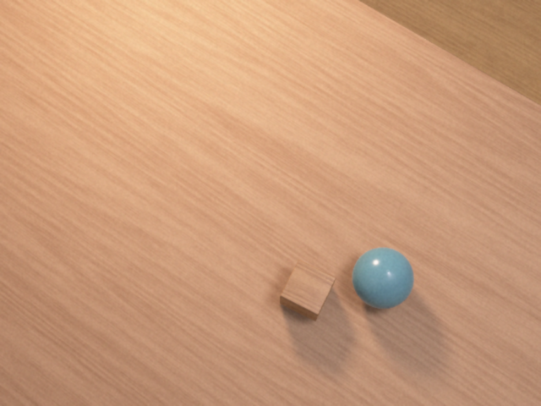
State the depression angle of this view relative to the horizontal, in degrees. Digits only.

71

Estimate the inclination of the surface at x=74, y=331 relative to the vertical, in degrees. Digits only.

90

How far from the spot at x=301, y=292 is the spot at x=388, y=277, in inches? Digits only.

3.7

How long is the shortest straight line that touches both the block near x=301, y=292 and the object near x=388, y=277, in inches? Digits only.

0.7

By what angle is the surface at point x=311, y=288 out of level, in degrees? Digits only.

0

